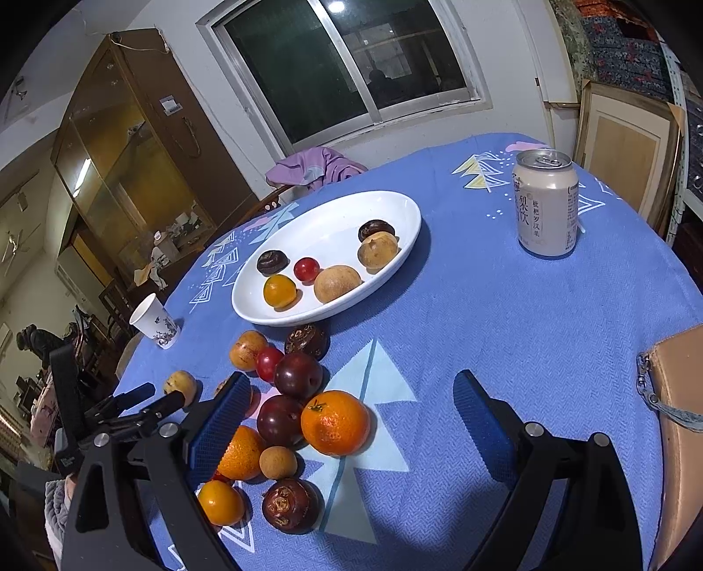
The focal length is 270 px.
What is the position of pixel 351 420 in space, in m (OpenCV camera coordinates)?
(-0.001, 0.074, 0.156)

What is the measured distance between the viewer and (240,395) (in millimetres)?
97

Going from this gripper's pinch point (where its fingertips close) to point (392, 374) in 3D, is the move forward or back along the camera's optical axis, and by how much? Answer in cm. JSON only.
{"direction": "forward", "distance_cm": 7.3}

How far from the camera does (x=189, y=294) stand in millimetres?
522

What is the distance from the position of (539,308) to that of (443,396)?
106mm

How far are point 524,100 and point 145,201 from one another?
6.934ft

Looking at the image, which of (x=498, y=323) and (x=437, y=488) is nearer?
(x=437, y=488)

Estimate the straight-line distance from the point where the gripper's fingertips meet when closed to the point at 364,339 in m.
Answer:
0.109

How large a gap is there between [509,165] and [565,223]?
23.2 cm

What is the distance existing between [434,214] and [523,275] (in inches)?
6.29

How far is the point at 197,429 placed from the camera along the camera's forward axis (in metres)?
0.068

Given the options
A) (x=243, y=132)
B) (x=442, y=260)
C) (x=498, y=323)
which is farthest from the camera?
(x=243, y=132)

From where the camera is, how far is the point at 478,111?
0.958m

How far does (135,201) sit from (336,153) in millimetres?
1257

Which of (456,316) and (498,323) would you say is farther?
(456,316)

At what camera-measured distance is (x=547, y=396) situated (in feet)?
0.439

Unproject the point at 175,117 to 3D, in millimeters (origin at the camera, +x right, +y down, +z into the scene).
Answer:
(-876, -897, 881)

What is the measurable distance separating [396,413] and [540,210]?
0.199 metres

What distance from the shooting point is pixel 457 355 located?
188 mm

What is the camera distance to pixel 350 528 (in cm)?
12.6

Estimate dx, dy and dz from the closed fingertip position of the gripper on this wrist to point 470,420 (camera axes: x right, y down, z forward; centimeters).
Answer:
(4.4, 1.0, -3.9)

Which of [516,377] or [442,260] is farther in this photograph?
[442,260]

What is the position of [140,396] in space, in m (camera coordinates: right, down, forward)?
(-0.268, 0.122, 0.247)

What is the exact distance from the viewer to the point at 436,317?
222 mm

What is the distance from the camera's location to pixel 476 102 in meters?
0.961

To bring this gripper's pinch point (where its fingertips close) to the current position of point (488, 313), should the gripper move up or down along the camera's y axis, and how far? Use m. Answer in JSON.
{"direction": "up", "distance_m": 0.025}

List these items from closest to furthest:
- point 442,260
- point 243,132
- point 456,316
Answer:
point 456,316, point 442,260, point 243,132
